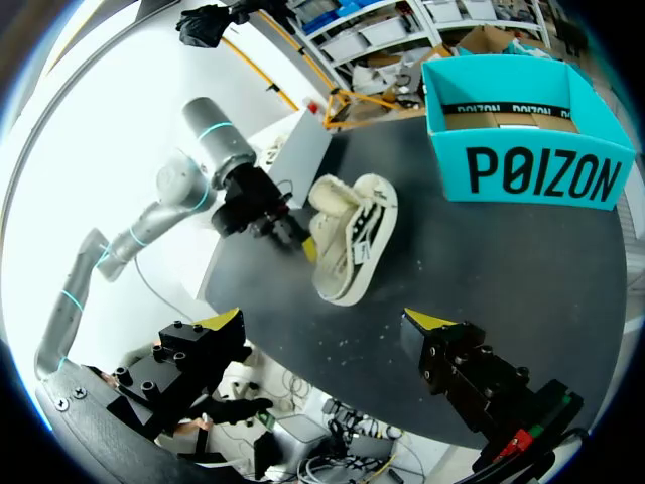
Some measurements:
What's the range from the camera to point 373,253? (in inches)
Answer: Looks like 14.1 inches.
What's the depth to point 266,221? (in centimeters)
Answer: I'd say 31.9 centimeters.
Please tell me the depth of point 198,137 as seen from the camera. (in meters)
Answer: Depth: 0.279 meters.
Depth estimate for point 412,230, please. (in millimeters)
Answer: Estimated at 357 millimeters.
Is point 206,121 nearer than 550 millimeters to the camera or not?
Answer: Yes
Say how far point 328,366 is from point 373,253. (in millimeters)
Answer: 218 millimeters or so.
